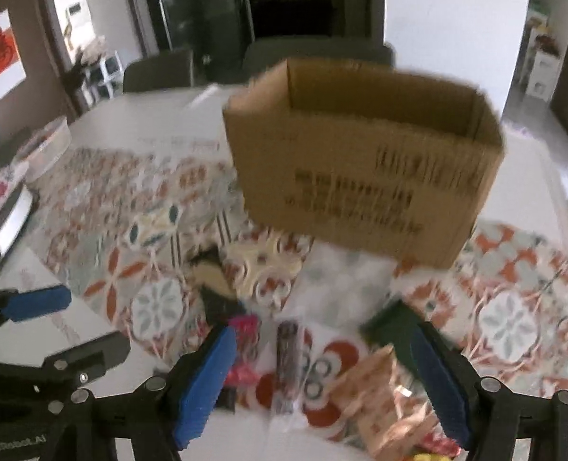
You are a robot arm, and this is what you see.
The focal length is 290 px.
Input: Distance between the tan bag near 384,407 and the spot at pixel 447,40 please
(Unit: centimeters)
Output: 130.9 cm
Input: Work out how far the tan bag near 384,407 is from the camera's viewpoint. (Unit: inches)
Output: 6.7 in
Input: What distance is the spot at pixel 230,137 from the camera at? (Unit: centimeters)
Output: 25.0 cm
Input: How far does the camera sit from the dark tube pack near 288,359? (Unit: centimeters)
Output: 22.4 cm
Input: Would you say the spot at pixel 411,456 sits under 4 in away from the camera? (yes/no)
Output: no
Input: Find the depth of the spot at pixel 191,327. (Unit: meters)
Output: 0.273 m
